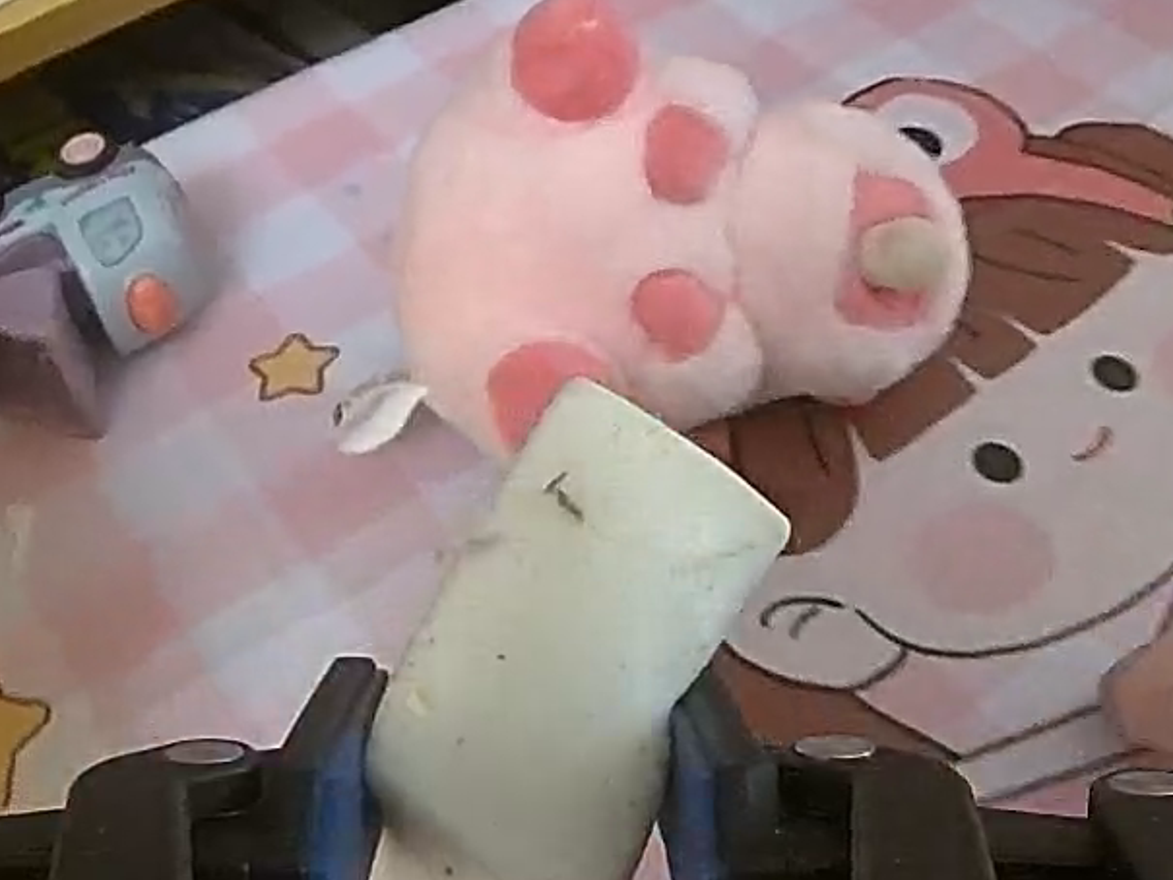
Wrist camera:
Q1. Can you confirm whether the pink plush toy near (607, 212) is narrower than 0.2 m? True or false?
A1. True

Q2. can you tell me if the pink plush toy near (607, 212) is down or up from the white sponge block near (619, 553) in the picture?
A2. Up

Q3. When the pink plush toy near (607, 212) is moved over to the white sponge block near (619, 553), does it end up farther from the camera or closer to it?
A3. Closer

